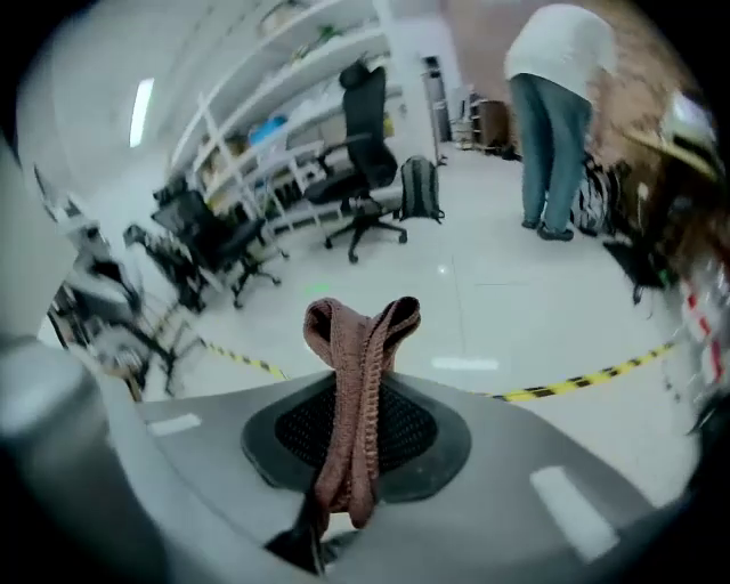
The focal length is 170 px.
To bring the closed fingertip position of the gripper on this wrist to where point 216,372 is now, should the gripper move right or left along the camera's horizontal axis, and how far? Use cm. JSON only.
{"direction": "left", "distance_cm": 87.9}

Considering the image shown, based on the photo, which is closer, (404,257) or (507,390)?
(507,390)

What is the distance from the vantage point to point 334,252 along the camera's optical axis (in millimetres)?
1252

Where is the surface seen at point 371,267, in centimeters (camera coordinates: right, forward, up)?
(6.3, 99.9, 11.9)

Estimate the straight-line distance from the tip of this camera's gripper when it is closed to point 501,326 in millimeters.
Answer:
665

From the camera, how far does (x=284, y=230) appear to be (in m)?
2.076

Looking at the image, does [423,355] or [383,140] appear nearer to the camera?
[423,355]

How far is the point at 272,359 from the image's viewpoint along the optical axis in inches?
30.00

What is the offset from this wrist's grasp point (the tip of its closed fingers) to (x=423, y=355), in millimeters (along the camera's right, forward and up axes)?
(229, 458, -184)

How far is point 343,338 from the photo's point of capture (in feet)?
0.323

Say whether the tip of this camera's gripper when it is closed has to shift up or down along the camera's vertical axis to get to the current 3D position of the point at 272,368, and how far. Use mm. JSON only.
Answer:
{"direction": "down", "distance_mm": 332}

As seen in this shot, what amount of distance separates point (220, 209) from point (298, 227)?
2.928 ft

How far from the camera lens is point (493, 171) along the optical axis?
1608 mm

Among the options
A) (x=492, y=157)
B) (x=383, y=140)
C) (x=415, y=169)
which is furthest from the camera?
(x=492, y=157)

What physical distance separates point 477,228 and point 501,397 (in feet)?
3.139

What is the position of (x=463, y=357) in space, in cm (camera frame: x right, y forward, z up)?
(34.5, 50.5, -23.4)

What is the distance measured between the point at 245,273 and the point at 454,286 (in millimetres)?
1473

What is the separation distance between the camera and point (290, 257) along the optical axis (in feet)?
4.847

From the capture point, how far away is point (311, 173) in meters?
1.205

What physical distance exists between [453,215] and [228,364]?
179.7 centimetres

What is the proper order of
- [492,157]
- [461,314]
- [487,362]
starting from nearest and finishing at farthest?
[487,362] → [461,314] → [492,157]

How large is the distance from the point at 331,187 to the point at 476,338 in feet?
3.022

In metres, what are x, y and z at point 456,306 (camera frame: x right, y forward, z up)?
(0.391, 0.646, -0.075)

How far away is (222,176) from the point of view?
152.9 cm

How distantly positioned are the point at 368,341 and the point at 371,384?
0.080ft

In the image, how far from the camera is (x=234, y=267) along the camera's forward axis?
6.502ft
